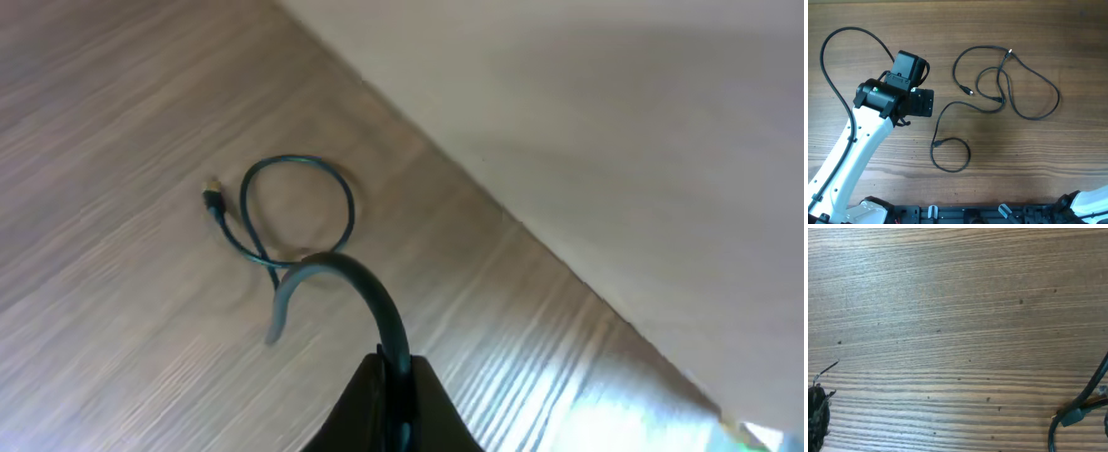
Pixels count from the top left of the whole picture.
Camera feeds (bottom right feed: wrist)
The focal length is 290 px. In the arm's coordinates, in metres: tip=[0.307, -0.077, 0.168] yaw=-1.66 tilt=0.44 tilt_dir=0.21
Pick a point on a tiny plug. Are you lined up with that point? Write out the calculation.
Tiny plug: pixel (1070, 415)
Going straight down, the gripper lands at: (996, 332)
Gap right in the picture ≈ 0.070 m
Gap up in the picture ≈ -0.077 m
Picture right, in the arm's axes = (cos(yaw), sin(yaw)) = (cos(-1.66), sin(-1.66)) = (-0.089, -0.996)
Picture up, in the arm's axes = (-sin(yaw), cos(yaw)) = (0.996, -0.089)
Move = gap right * picture right + gap up * picture up = 0.070 * (-0.089, -0.996) + (-0.077) * (0.996, -0.089) = (-0.083, -0.063) m
Goal = tip + move = (0.307, -0.077) + (-0.083, -0.063) = (0.224, -0.140) m
Distance to move = sqrt((-0.083)^2 + (-0.063)^2) = 0.104 m
Lined up (within 0.02 m)? 0.104 >= 0.02, so no
